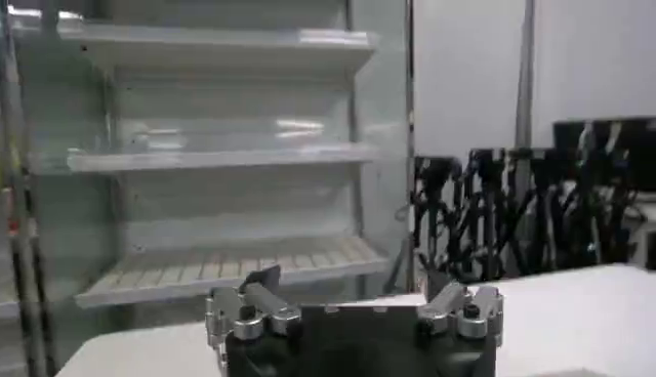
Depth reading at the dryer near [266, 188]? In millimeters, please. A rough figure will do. no dryer in this image
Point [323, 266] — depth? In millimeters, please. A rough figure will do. 1050 millimeters
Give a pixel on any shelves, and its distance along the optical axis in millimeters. [220, 154], 923 millimeters
